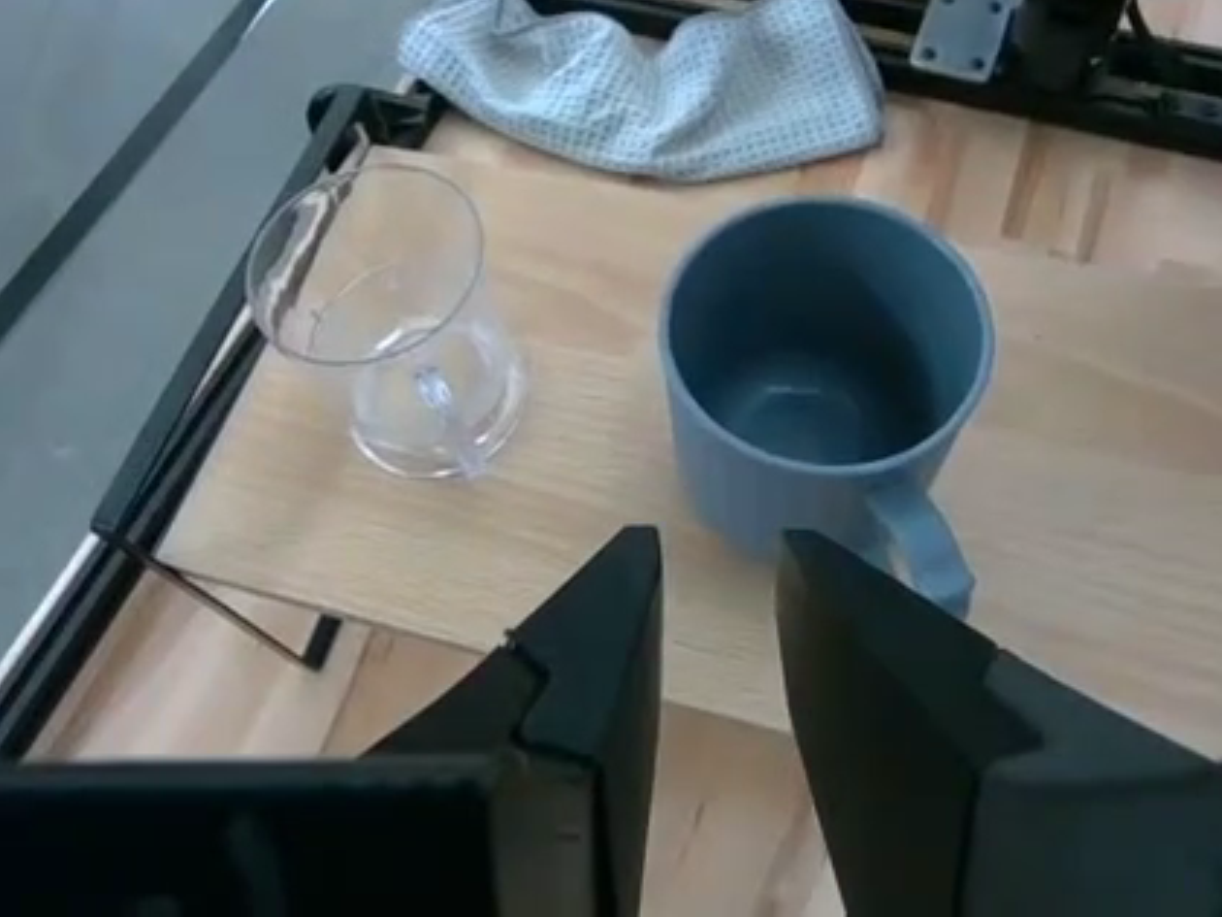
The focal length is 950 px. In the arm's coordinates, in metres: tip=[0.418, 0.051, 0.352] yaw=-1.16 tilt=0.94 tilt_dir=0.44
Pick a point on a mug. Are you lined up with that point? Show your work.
Mug: at (824, 394)
Where the gripper would land if lowered vertically: (700, 847)
Error right in the picture ≈ 0.049 m
Error up in the picture ≈ 0.139 m
Picture right, in the arm's axes = (cos(yaw), sin(yaw)) = (cos(-1.16), sin(-1.16)) = (0.399, -0.917)
Picture up, in the arm's axes = (-sin(yaw), cos(yaw)) = (0.917, 0.399)
Move = error right * picture right + error up * picture up = 0.049 * (0.399, -0.917) + 0.139 * (0.917, 0.399) = (0.147, 0.011) m
New position = tip + move = (0.418, 0.051) + (0.147, 0.011) = (0.565, 0.062) m
Distance to move = sqrt(0.147^2 + 0.011^2) = 0.147 m
Lined up (within 0.02 m)? 0.147 >= 0.02, so no
